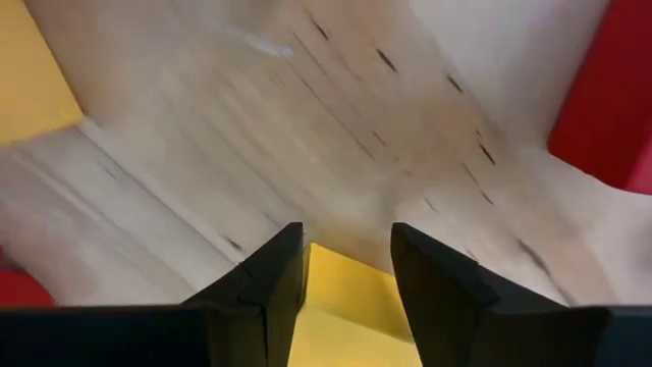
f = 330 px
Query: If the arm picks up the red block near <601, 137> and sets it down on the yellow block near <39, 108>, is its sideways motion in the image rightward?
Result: no
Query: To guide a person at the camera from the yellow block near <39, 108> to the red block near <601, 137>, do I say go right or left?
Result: right
